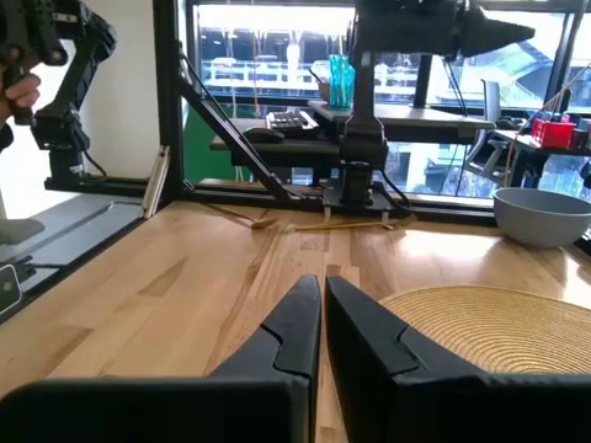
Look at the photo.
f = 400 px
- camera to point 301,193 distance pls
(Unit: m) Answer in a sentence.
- Point 301,193 appears at a camera distance of 0.794 metres.
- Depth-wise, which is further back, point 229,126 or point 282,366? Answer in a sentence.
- Of the pair point 229,126 and point 282,366, the one farther out is point 229,126.
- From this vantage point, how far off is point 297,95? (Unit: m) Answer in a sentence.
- The distance between the lens and point 297,95 is 3.366 metres.
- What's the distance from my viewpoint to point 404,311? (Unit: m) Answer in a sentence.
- Measured from the camera, point 404,311 is 0.442 metres away.
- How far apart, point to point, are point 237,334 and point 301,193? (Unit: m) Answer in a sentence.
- The segment joining point 237,334 and point 301,193 has a length of 0.440 metres.
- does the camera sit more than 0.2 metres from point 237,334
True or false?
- True
